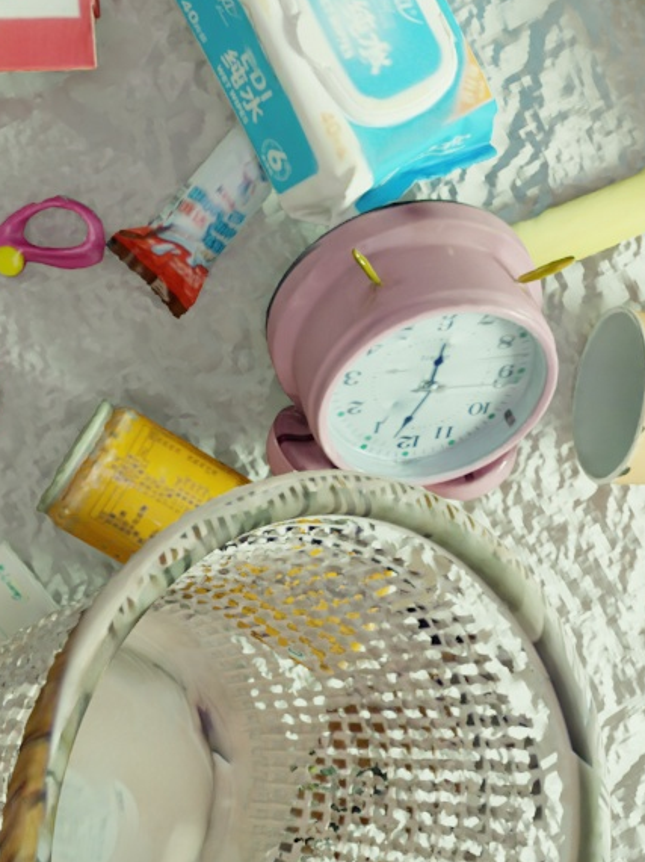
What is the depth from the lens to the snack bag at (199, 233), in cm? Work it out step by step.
Edges: (126, 266), (252, 145)
Actual size parallel to the image plane ~ 7.4 cm
Size in pixels = sqrt((252 - 126)**2 + (266 - 145)**2) = 175 px
Focal length ~ 1390 px
Distance = focal length * actual size / size in pixels = 1390 * 7.4 / 175 = 58.8 cm
